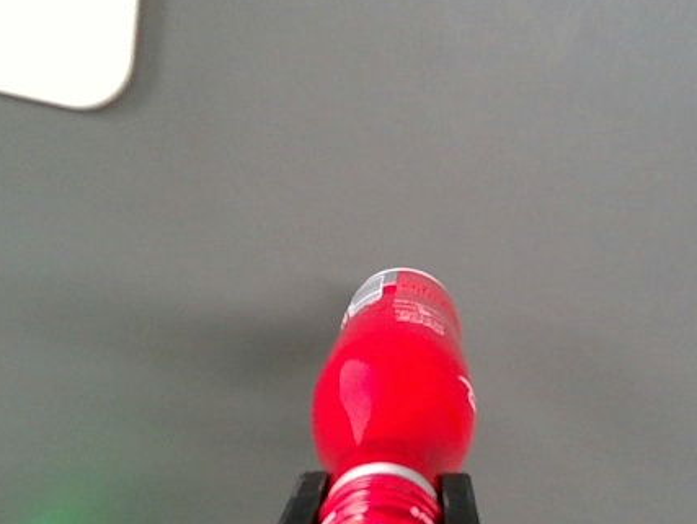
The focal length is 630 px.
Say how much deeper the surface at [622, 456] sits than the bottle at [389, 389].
About 26.8 cm

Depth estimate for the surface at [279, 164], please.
About 40.0 cm

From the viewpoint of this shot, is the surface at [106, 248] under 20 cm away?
Nope

